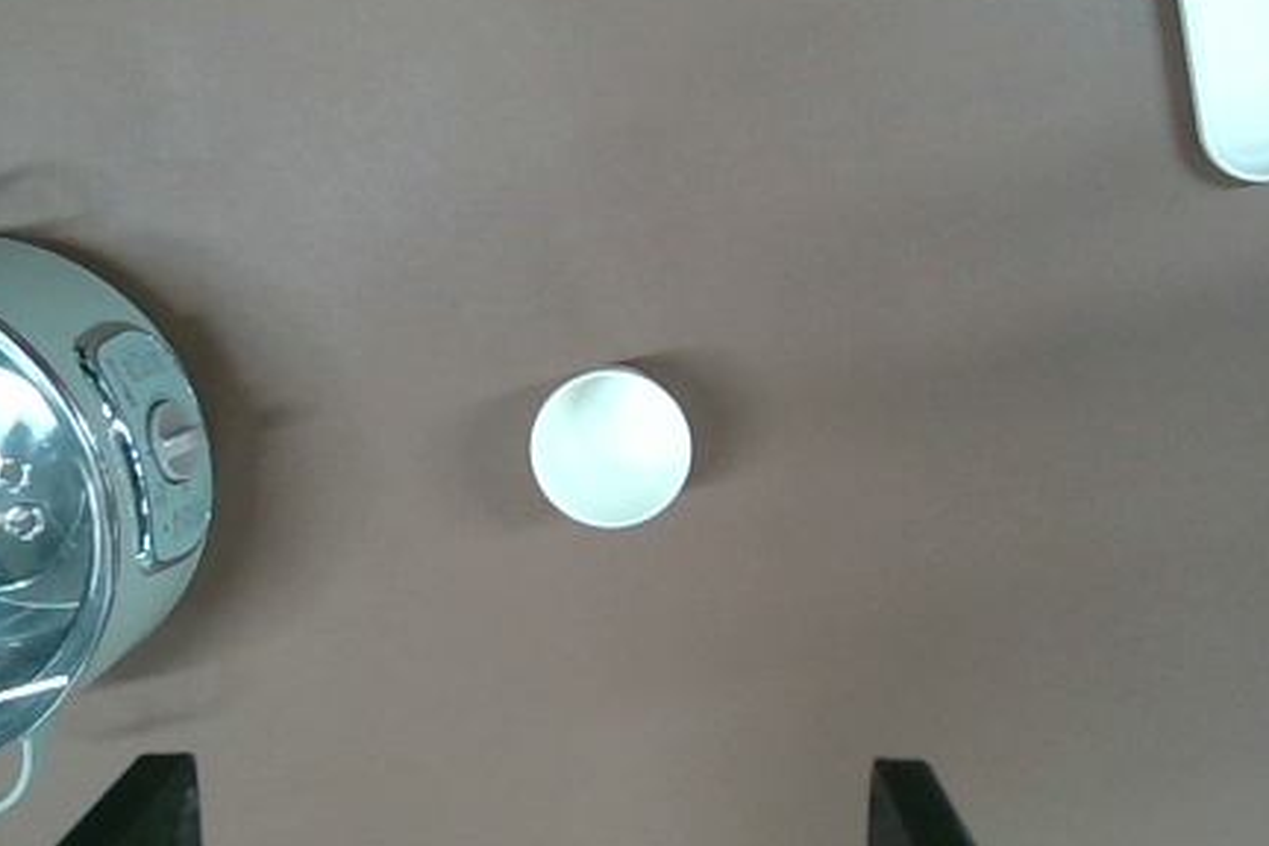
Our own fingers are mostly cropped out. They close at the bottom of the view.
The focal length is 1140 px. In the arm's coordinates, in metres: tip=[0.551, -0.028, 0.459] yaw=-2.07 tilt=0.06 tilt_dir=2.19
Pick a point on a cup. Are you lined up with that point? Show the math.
Cup: pixel (612, 445)
Spot straight below the gripper: (607, 405)
Gap right in the image ≈ 0.002 m
Gap up in the image ≈ -0.020 m
Image right, in the arm's axes = (cos(yaw), sin(yaw)) = (cos(-2.07), sin(-2.07)) = (-0.479, -0.878)
Image up, in the arm's axes = (-sin(yaw), cos(yaw)) = (0.878, -0.479)
Move = gap right × image right + gap up × image up = 0.002 × (-0.479, -0.878) + (-0.020) × (0.878, -0.479) = (-0.019, 0.008) m
New position = tip + move = (0.551, -0.028) + (-0.019, 0.008) = (0.532, -0.020) m
Length of the move = √((-0.019)² + 0.008²) = 0.021 m
Lined up (within 0.02 m)? 0.021 ≥ 0.02, so no
